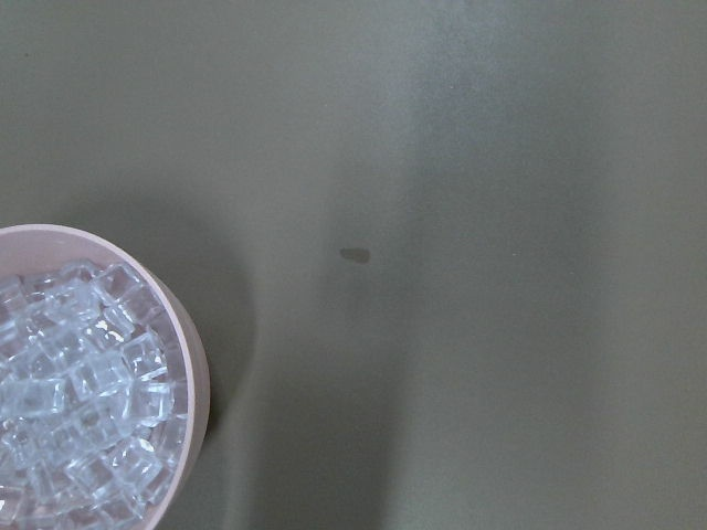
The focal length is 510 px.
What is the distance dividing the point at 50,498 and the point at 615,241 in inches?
15.72

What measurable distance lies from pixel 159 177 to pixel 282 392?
0.622 feet

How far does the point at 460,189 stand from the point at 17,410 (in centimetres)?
31.4

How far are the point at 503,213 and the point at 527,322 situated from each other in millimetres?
78

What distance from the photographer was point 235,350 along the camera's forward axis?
0.366 m

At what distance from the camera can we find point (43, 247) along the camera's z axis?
1.039 ft

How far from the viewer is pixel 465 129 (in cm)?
37.2

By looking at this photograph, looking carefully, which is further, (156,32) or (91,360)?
(156,32)

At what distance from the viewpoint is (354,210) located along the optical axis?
37.2 cm

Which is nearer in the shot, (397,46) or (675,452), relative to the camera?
(675,452)

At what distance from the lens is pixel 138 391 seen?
31.0 cm

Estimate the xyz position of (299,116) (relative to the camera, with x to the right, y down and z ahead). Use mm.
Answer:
(-42, -112, 388)

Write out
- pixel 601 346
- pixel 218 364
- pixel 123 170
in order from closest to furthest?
pixel 601 346 → pixel 218 364 → pixel 123 170

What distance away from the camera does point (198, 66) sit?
1.329 feet

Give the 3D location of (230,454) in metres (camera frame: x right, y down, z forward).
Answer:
(-0.087, 0.133, 0.355)

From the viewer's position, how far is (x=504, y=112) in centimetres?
37.0

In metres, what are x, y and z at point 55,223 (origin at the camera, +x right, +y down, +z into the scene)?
(-0.234, -0.031, 0.398)

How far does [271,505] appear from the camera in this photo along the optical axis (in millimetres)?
347

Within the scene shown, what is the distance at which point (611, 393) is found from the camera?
1.092ft

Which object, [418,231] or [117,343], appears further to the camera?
[418,231]

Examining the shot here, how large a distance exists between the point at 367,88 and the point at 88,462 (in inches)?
12.36

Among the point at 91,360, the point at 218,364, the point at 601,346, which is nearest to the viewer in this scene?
the point at 91,360

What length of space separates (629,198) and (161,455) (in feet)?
1.138
